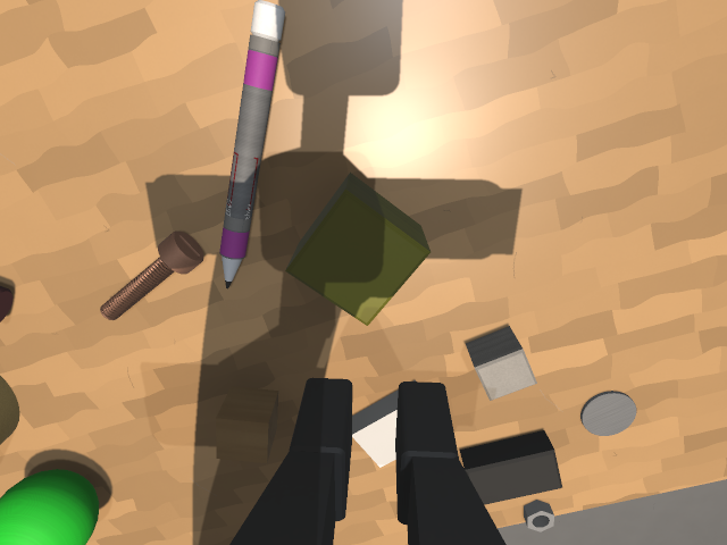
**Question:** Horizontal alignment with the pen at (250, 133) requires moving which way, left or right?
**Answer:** left

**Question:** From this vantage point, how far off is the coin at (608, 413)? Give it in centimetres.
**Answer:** 20.2

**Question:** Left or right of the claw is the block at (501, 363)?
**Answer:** right

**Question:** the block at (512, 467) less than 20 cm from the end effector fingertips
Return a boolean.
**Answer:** true

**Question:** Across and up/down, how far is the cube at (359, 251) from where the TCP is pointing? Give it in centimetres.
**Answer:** 0.6 to the left, then 0.3 up

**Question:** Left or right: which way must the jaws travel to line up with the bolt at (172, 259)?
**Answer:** left

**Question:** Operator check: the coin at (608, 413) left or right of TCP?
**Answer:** right

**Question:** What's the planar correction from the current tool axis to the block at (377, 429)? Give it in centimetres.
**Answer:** 0.0 to the right, then 8.7 down

